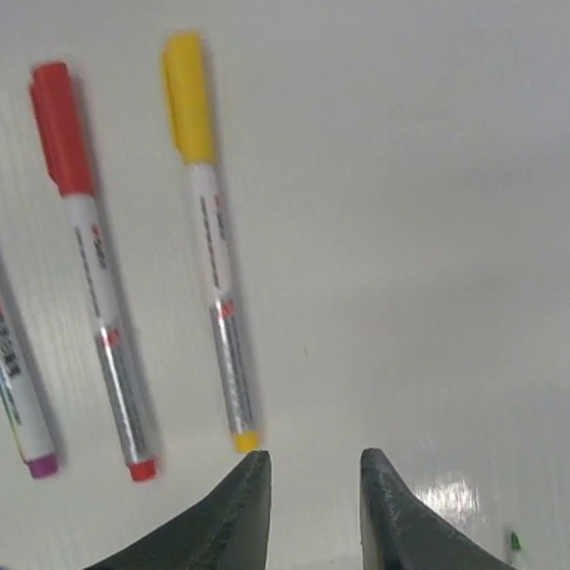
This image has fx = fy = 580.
Query: The red cap at pixel 52,97 would end up on which side, left or right, if the picture were turned through 180°?
Result: right
Query: With x increasing rightward, is the step dx from the image centre to the red cap at pixel 52,97 positive?
Result: no
Query: If the gripper closed right now aiming at the yellow cap at pixel 182,58, on which side of the yellow cap at pixel 182,58, from the camera's view, would the gripper close, right or left?
Result: right
Query: Suppose a hand presses on the camera-view left side of the yellow cap at pixel 182,58 and shoves it sideways; will the yellow cap at pixel 182,58 go away from the gripper or toward the gripper?
Result: toward the gripper
